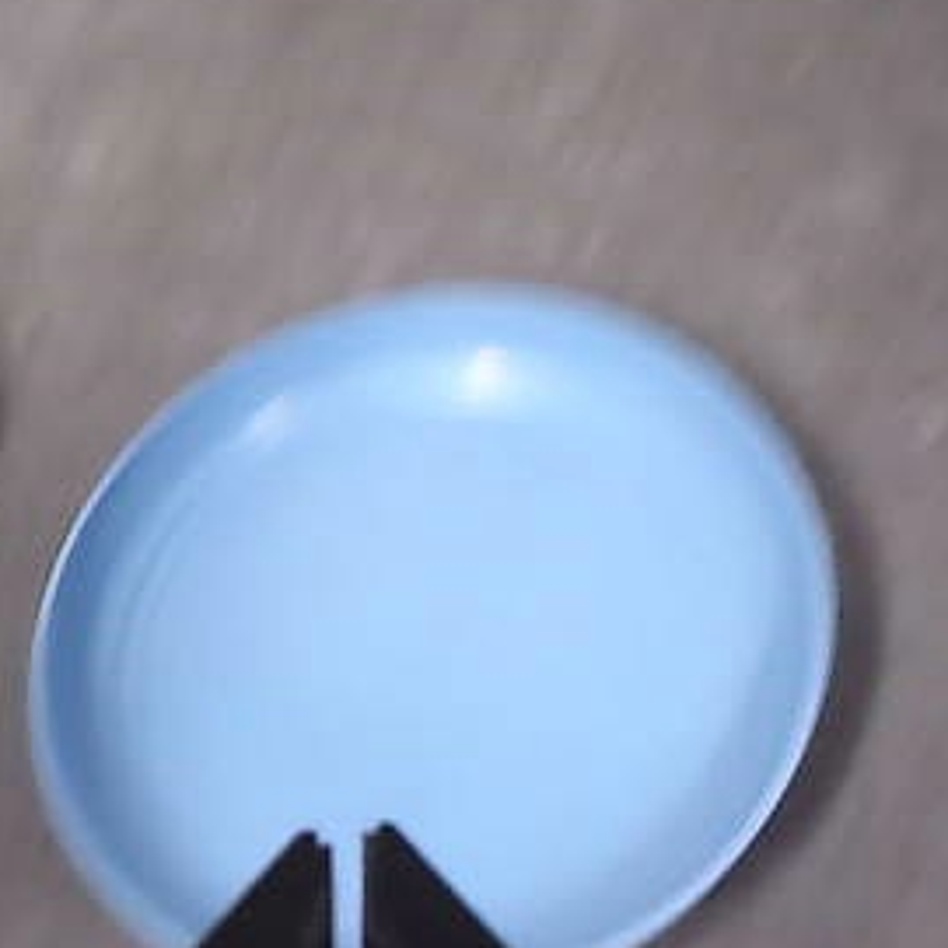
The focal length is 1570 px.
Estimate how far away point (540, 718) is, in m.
0.39
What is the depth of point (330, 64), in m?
0.54
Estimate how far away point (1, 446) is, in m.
0.49
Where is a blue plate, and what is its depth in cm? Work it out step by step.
Location: (463, 568)
Edge pixels: (34, 698), (835, 590)
Size in pixels = √((835 − 34)² + (698 − 590)²) = 808 px
Actual size ≈ 19.9 cm
Distance from the camera = focal length × actual size ÷ size in pixels = 1570 × 19.9 ÷ 808 = 38.7 cm
